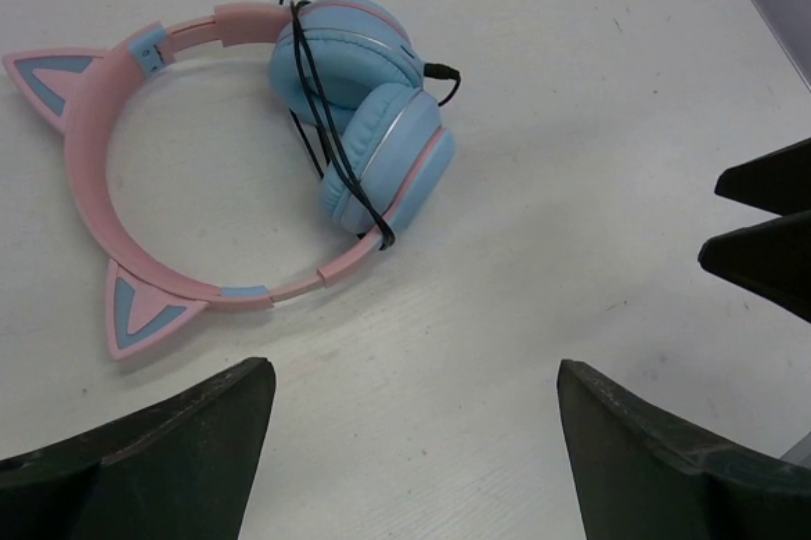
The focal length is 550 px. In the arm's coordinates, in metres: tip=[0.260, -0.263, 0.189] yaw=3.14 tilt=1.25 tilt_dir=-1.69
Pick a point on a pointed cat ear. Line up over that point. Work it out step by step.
Pointed cat ear: pixel (47, 76)
Where the gripper would land: (321, 440)
Error right in the picture ≈ -0.161 m
Error up in the picture ≈ 0.176 m
Picture right, in the arm's axes = (cos(yaw), sin(yaw)) = (cos(3.14), sin(3.14)) = (-1.000, 0.002)
Picture up, in the arm's axes = (-sin(yaw), cos(yaw)) = (-0.002, -1.000)
Move = error right · picture right + error up · picture up = -0.161 · (-1.000, 0.002) + 0.176 · (-0.002, -1.000) = (0.161, -0.176) m
Target = tip + move = (0.260, -0.263) + (0.161, -0.176) = (0.421, -0.439) m
Length of the move = √(0.161² + (-0.176)²) = 0.239 m
Lined up already (within 0.02 m)? 0.239 ≥ 0.02, so no
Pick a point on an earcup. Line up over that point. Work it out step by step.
Earcup: pixel (397, 143)
Where the gripper would land: (321, 440)
Error right in the picture ≈ 0.017 m
Error up in the picture ≈ 0.141 m
Picture right, in the arm's axes = (cos(yaw), sin(yaw)) = (cos(3.14), sin(3.14)) = (-1.000, 0.002)
Picture up, in the arm's axes = (-sin(yaw), cos(yaw)) = (-0.002, -1.000)
Move = error right · picture right + error up · picture up = 0.017 · (-1.000, 0.002) + 0.141 · (-0.002, -1.000) = (-0.017, -0.141) m
Target = tip + move = (0.260, -0.263) + (-0.017, -0.141) = (0.243, -0.404) m
Length of the move = √((-0.017)² + (-0.141)²) = 0.142 m
Lined up already (within 0.02 m)? 0.142 ≥ 0.02, so no
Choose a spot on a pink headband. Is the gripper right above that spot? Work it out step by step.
Pink headband: pixel (78, 87)
Where the gripper would land: (321, 440)
Error right in the picture ≈ -0.146 m
Error up in the picture ≈ 0.172 m
Picture right, in the arm's axes = (cos(yaw), sin(yaw)) = (cos(3.14), sin(3.14)) = (-1.000, 0.002)
Picture up, in the arm's axes = (-sin(yaw), cos(yaw)) = (-0.002, -1.000)
Move = error right · picture right + error up · picture up = -0.146 · (-1.000, 0.002) + 0.172 · (-0.002, -1.000) = (0.146, -0.172) m
Target = tip + move = (0.260, -0.263) + (0.146, -0.172) = (0.406, -0.435) m
Length of the move = √(0.146² + (-0.172)²) = 0.226 m
Lined up (within 0.02 m)? 0.226 ≥ 0.02, so no
